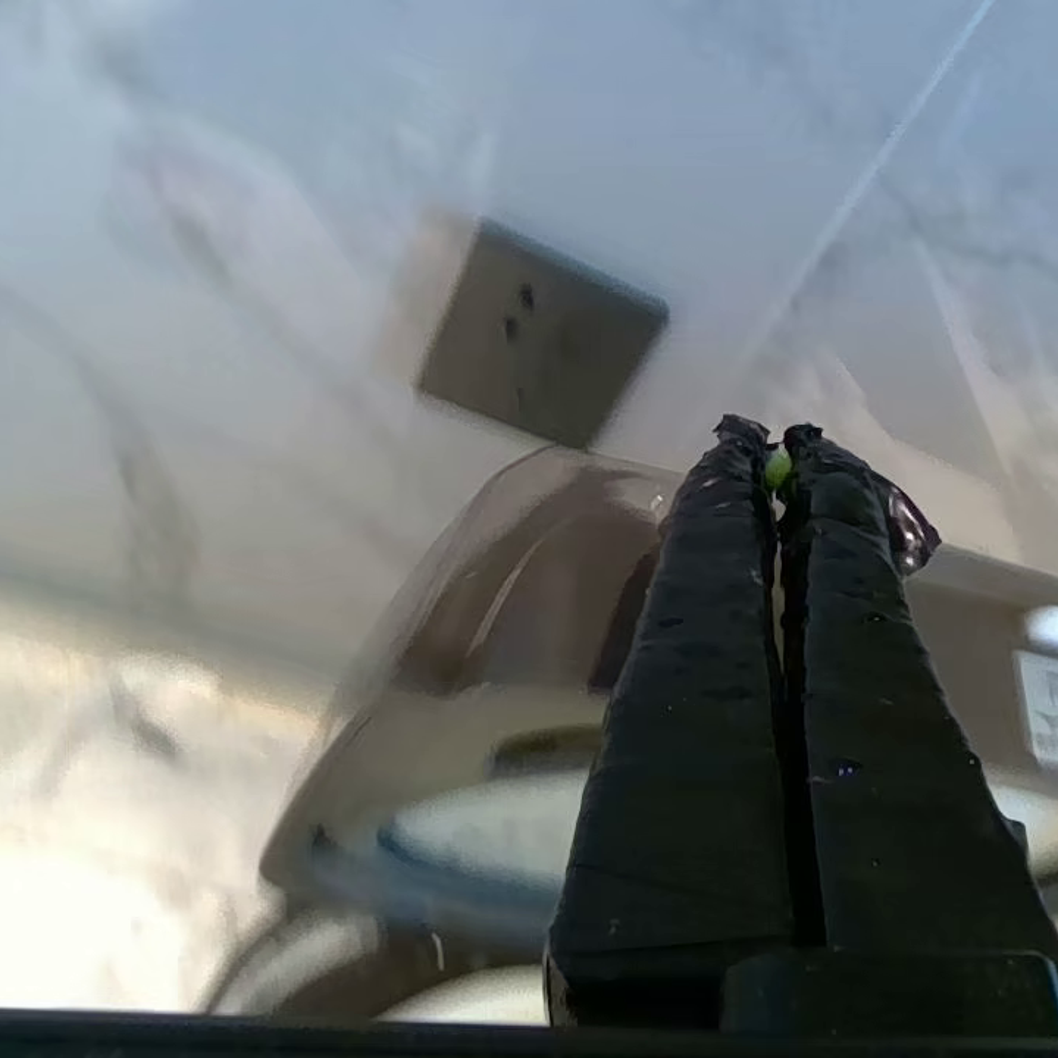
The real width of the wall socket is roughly 8.9 cm.
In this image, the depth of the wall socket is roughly 43.3 cm.
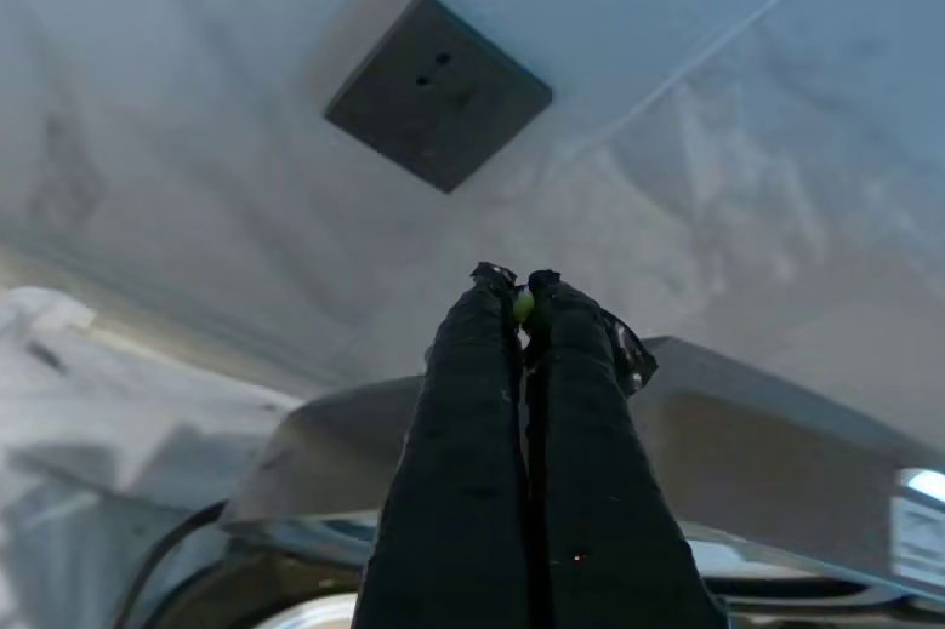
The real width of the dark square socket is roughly 9.1 cm.
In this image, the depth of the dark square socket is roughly 42.1 cm.
